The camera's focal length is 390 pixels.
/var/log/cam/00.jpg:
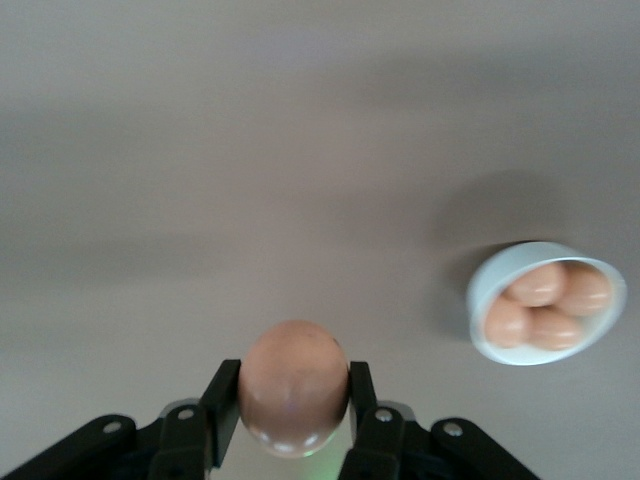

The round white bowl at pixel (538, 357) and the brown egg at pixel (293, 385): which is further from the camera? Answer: The round white bowl
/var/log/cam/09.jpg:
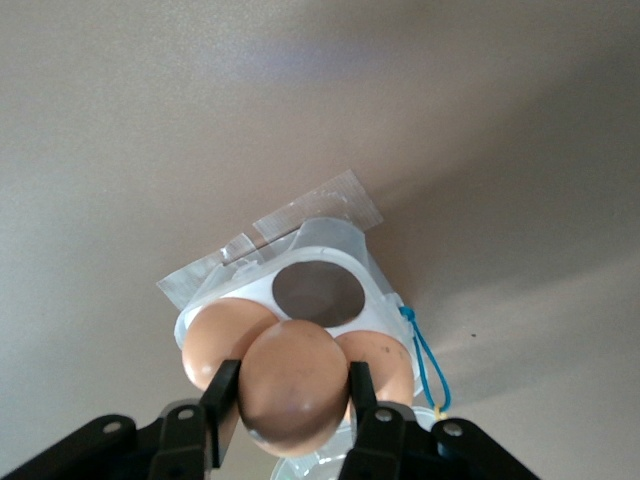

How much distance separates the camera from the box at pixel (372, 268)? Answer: 18.5 centimetres
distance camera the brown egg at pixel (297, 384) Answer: 13.5 centimetres
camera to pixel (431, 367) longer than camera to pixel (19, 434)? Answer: No
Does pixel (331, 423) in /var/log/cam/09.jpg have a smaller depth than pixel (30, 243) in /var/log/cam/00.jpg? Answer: Yes
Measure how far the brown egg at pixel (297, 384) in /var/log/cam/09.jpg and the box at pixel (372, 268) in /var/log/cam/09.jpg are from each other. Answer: 7.0 centimetres
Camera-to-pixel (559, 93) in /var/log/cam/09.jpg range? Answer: 15.0 centimetres
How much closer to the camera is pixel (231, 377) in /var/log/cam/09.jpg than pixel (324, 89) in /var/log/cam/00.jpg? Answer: 12.5 centimetres
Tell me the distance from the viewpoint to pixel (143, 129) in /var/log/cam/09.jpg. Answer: 17.7 centimetres
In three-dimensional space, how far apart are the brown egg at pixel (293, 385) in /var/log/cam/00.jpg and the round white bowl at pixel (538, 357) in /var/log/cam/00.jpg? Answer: 30.3 centimetres
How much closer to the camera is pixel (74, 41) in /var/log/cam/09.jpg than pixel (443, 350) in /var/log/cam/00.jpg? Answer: 24.2 centimetres
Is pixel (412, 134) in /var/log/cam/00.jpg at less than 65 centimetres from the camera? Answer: Yes
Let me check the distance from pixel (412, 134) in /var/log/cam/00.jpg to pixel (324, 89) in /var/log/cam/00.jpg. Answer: 7.3 centimetres
